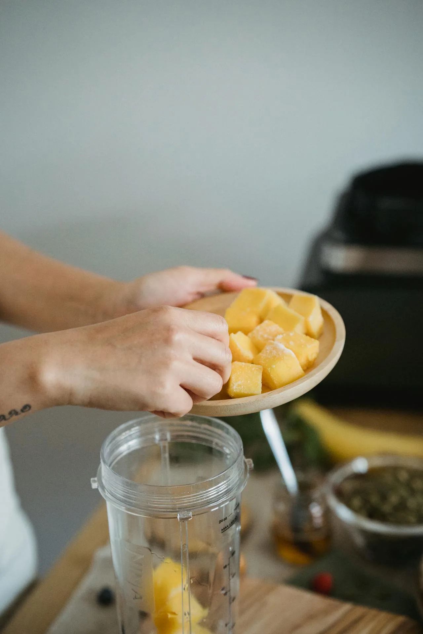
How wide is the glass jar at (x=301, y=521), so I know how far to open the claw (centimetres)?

Roughly 6.0 centimetres

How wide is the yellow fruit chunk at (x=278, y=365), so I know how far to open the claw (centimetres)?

Roughly 2.9 centimetres

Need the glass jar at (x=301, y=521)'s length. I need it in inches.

Roughly 3.8 inches

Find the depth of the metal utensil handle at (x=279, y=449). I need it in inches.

Roughly 37.8 inches

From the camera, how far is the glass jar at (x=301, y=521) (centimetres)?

Roughly 92.6 centimetres

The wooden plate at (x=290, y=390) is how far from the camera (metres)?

Roughly 0.640 metres

